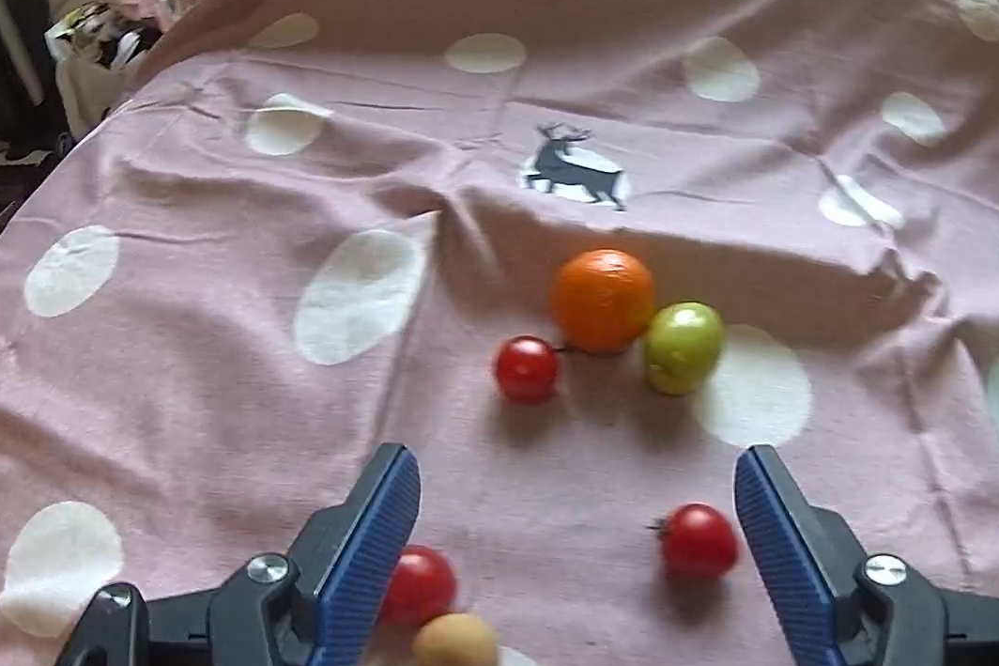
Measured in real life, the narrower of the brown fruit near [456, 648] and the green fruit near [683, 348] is the brown fruit.
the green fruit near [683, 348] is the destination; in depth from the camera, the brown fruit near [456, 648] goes farther
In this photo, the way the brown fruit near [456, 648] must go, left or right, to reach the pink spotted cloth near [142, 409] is left.
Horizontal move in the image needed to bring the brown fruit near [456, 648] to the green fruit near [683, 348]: right.
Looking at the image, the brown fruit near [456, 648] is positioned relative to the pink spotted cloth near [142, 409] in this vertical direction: down.
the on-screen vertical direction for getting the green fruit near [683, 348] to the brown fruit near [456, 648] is down
